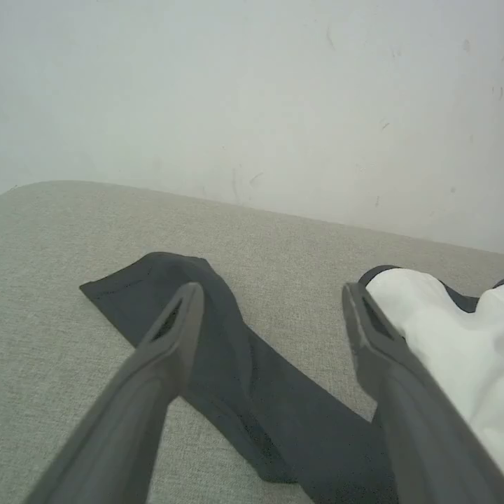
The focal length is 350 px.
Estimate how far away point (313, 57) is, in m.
0.494
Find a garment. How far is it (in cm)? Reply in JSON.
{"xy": [306, 443], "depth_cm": 18.1}
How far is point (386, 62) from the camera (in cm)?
49.0
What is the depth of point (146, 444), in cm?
6.4
